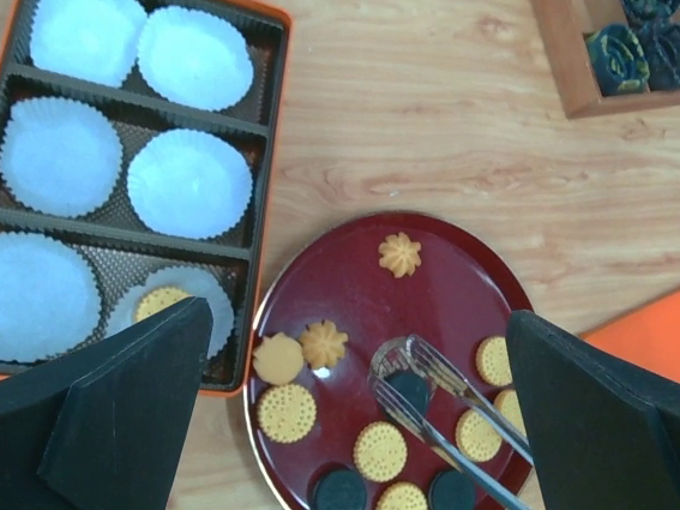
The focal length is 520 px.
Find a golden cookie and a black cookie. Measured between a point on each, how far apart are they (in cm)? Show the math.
Golden cookie: at (379, 450), depth ≈ 44.4 cm
Black cookie: at (340, 491), depth ≈ 42.3 cm
Difference in the image plane ≈ 4.2 cm
Depth difference = 44.4 − 42.3 = 2.1 cm
Total distance = √(difference in the image plane² + depth difference²) = √(4.2² + 2.1²) = 4.7 cm
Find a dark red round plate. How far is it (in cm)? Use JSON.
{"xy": [449, 305], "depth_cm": 50.9}
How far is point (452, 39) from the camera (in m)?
0.578
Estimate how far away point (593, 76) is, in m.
0.585
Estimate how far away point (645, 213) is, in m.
0.648
